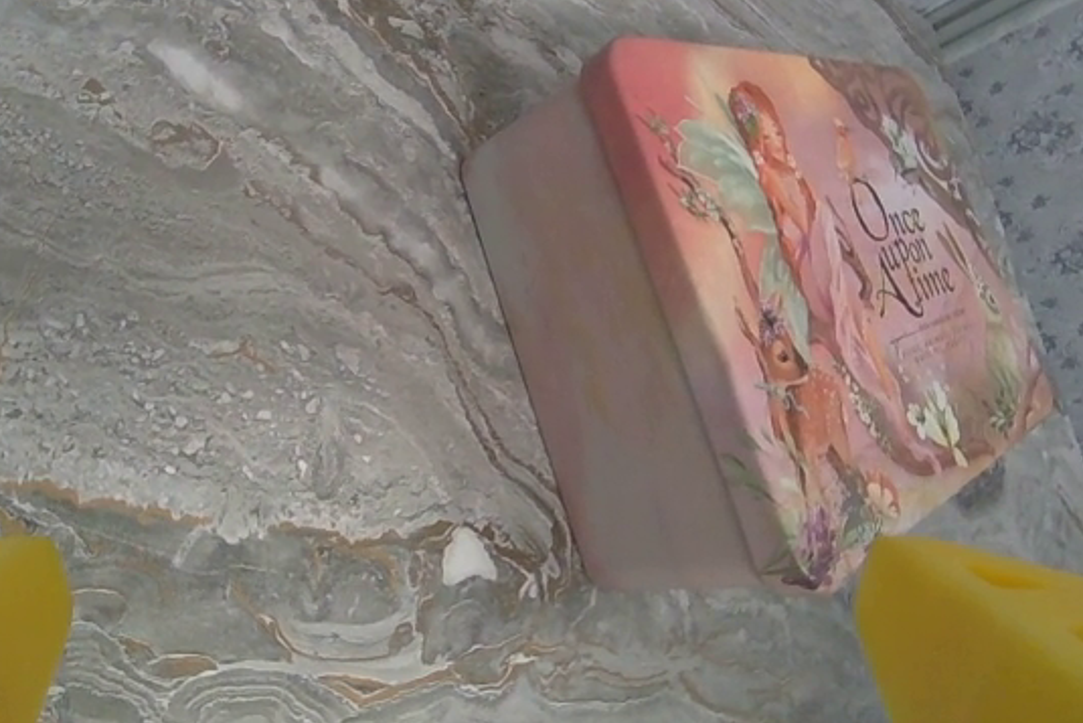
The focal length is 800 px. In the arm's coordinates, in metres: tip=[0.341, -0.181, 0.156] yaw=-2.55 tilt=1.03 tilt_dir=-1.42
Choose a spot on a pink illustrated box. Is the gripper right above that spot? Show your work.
Pink illustrated box: pixel (774, 347)
Going straight down, the gripper lands at: (133, 619)
Gap right in the image ≈ 0.156 m
Gap up in the image ≈ 0.080 m
Image right, in the arm's axes = (cos(yaw), sin(yaw)) = (cos(-2.55), sin(-2.55)) = (-0.830, -0.558)
Image up, in the arm's axes = (-sin(yaw), cos(yaw)) = (0.558, -0.830)
Move = gap right × image right + gap up × image up = 0.156 × (-0.830, -0.558) + 0.080 × (0.558, -0.830) = (-0.085, -0.153) m
Target = tip + move = (0.341, -0.181) + (-0.085, -0.153) = (0.256, -0.334) m
Distance to move = √((-0.085)² + (-0.153)²) = 0.175 m
Lined up (within 0.02 m)? 0.175 ≥ 0.02, so no
